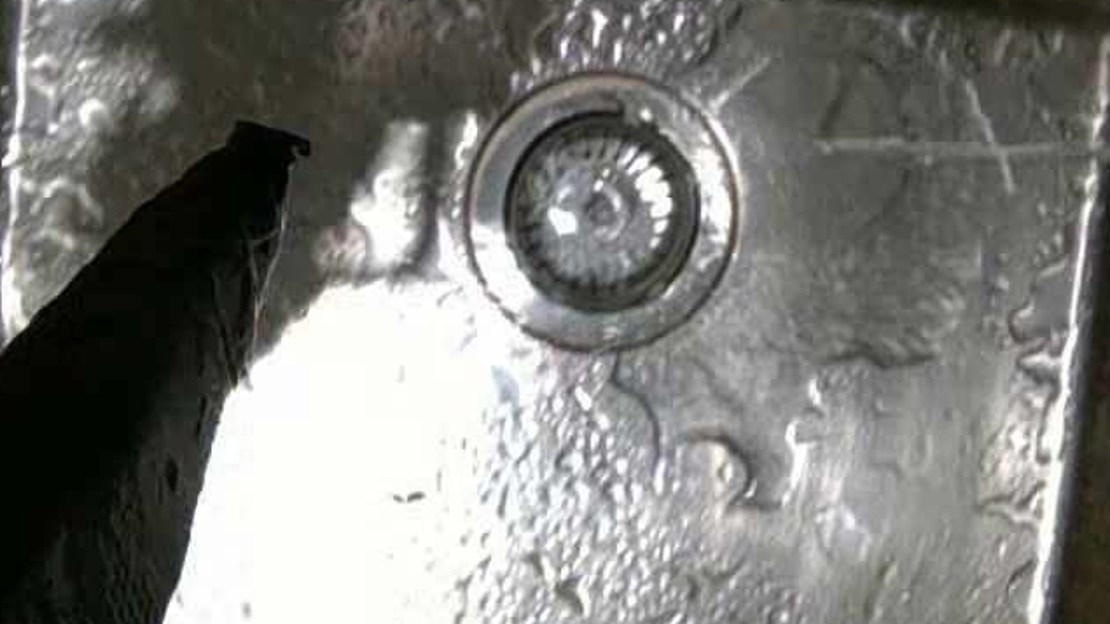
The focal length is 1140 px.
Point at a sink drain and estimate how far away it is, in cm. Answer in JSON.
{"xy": [600, 203], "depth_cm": 47.2}
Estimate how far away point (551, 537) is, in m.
0.484
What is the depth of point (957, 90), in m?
0.495
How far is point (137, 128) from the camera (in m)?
0.422
